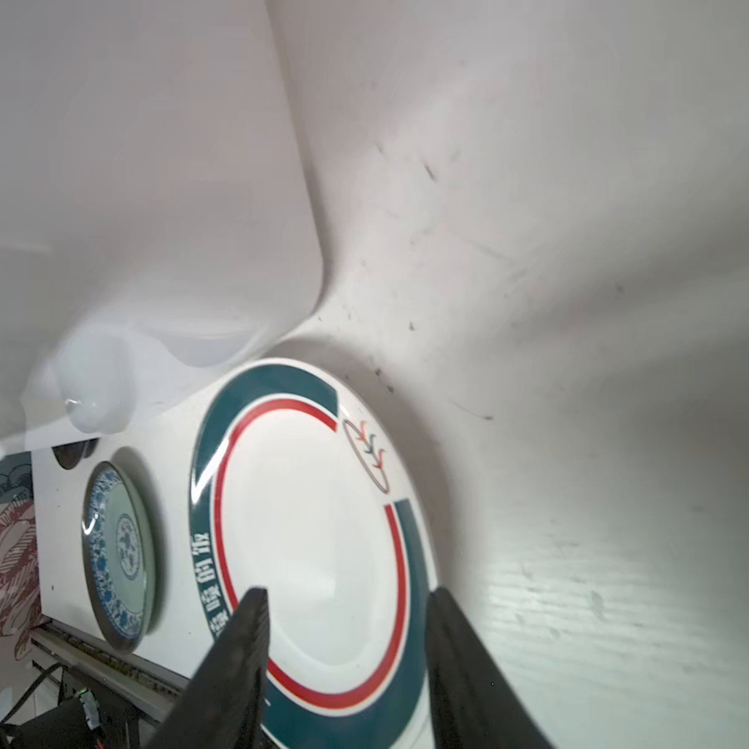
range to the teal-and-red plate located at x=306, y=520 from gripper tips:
12.6 cm
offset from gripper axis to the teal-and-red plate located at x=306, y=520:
1.8 cm to the left; 7.5 cm down
